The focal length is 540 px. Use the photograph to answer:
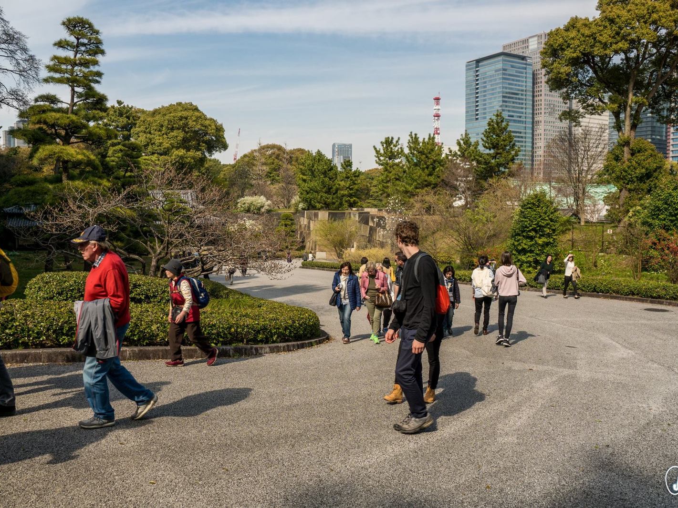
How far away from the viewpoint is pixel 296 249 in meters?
53.6

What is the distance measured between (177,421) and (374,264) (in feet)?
21.0

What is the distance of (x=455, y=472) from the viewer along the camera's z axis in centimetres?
426

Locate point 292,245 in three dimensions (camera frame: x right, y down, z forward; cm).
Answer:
(-438, -79, 5172)

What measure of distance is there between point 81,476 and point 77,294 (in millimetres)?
7896

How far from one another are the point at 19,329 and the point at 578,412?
7469 millimetres

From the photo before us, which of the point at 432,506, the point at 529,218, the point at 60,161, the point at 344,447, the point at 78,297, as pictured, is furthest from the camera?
the point at 529,218

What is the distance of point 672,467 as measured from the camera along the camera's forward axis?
14.4 feet

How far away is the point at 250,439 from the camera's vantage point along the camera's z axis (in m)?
4.91

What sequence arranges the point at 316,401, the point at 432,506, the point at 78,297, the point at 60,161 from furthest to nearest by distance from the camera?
the point at 60,161 → the point at 78,297 → the point at 316,401 → the point at 432,506

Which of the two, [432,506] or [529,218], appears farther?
[529,218]

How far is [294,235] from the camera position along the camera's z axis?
53.6 m

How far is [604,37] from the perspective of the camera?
31.6 m

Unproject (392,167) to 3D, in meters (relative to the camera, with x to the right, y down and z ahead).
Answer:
(5.48, -8.74, 54.99)

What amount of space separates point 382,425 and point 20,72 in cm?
1659

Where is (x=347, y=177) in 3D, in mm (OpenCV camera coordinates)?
(864, -7998, 57062)

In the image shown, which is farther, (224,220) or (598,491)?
(224,220)

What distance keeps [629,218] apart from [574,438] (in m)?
27.0

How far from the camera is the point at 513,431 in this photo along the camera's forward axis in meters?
5.23

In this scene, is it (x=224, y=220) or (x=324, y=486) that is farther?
(x=224, y=220)

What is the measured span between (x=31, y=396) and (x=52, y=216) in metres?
11.8

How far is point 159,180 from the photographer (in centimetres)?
1535

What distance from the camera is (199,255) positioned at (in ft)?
49.2
